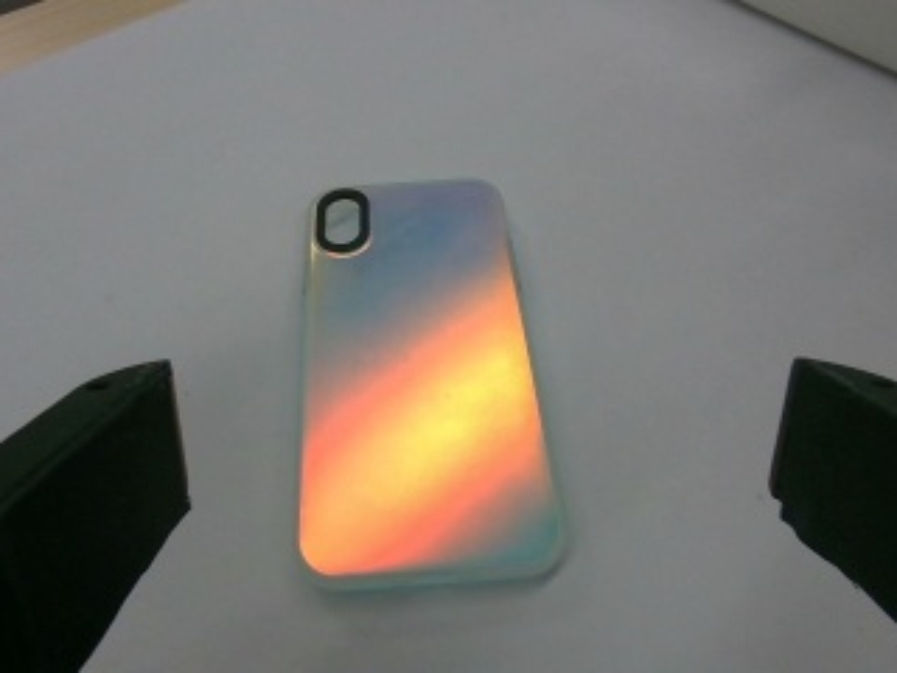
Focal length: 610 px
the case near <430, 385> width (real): 3 inches.
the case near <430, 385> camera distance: 8 inches.
